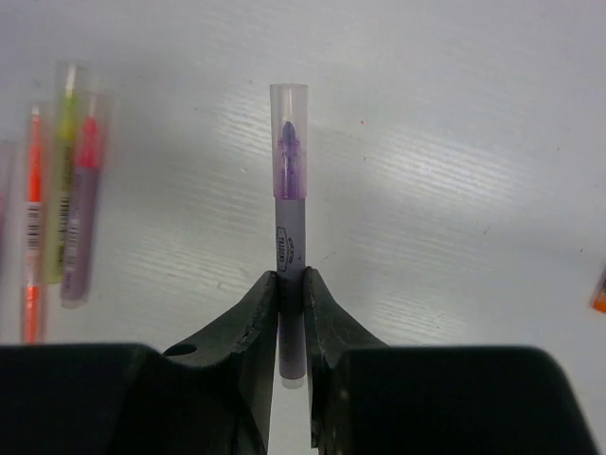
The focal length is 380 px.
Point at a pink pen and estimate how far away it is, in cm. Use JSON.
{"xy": [91, 137], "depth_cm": 19.7}
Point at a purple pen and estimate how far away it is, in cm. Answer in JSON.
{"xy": [287, 97], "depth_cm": 12.6}
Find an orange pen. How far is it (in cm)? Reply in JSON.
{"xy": [32, 331], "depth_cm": 21.5}
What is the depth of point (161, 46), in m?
0.19
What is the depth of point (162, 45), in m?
0.19
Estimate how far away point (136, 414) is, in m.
0.04
